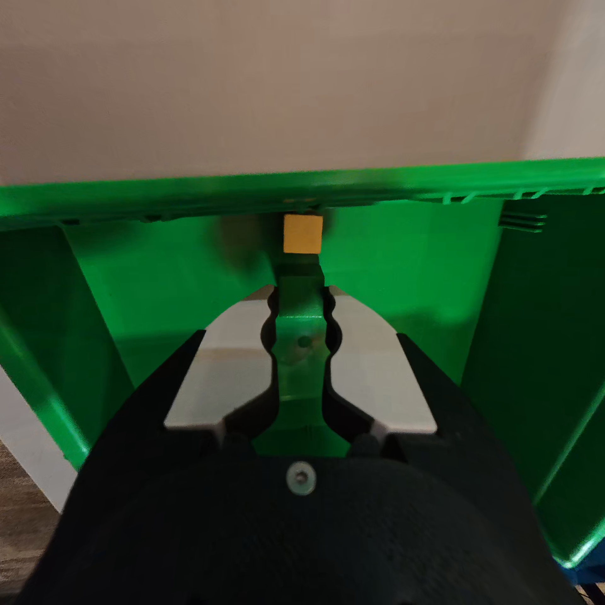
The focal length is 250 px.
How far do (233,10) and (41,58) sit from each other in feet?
0.289

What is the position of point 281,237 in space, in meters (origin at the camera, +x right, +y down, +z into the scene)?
(-0.013, -0.040, 0.154)

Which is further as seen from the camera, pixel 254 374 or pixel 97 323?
pixel 97 323

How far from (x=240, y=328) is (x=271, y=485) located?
0.184 ft

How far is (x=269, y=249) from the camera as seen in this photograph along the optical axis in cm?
15.6

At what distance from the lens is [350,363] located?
8.2 centimetres

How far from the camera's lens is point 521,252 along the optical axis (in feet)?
0.497

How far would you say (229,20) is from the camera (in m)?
0.113

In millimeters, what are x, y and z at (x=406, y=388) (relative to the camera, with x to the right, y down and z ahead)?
(30, 25, 74)

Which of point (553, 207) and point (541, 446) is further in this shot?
point (541, 446)

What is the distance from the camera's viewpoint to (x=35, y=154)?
0.128 meters

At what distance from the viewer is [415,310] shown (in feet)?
0.602

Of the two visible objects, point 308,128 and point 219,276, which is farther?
point 219,276

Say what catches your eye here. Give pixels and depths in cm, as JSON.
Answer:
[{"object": "green bin", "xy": [540, 327], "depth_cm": 14.6}, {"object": "green block", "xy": [299, 294], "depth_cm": 13.8}, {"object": "yellow block", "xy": [302, 234], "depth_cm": 13.2}]

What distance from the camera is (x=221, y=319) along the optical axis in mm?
101

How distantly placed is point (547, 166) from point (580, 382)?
0.138 meters

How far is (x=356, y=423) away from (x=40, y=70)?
19.7 cm

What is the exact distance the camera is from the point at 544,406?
14.8cm
